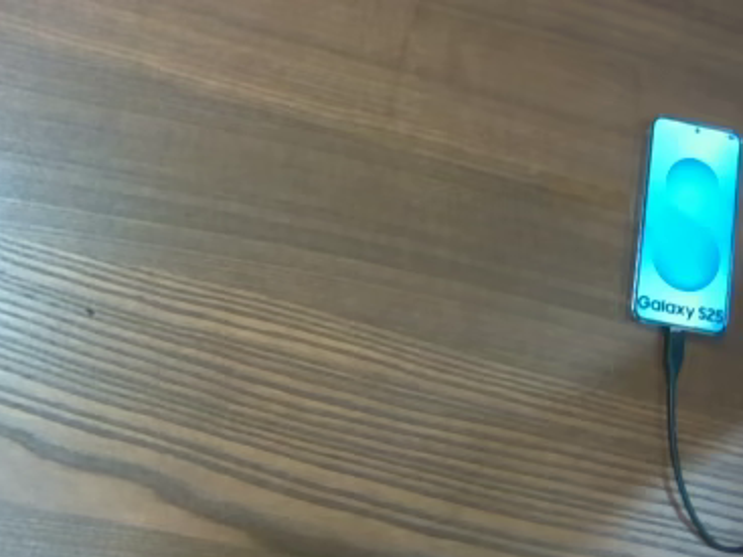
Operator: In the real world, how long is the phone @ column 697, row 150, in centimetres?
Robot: Approximately 14.4 centimetres.
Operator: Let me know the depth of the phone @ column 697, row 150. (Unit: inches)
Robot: 17.8 inches from the camera.
